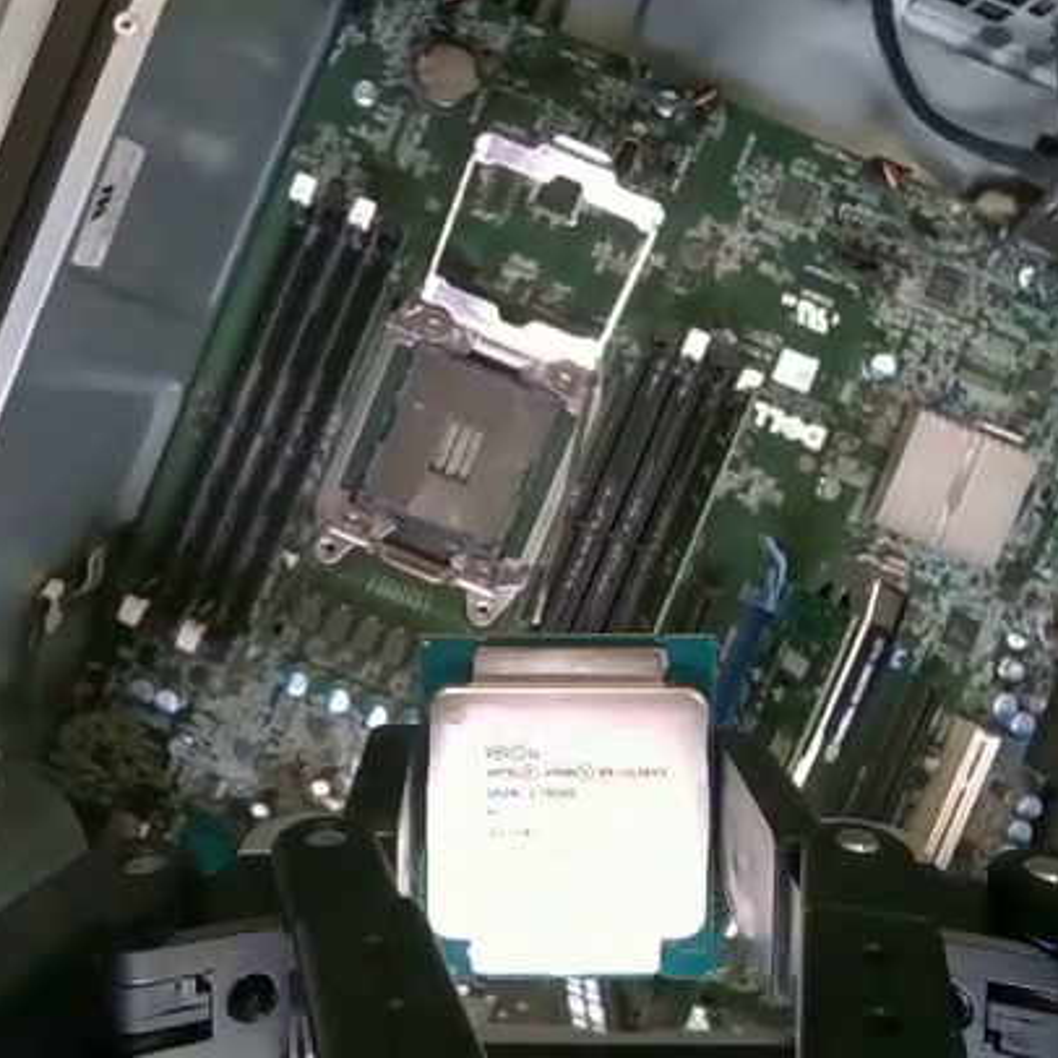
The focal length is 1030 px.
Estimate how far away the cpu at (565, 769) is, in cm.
15.0
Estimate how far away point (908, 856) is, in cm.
10.7
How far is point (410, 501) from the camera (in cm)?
34.3
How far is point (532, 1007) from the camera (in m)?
0.315
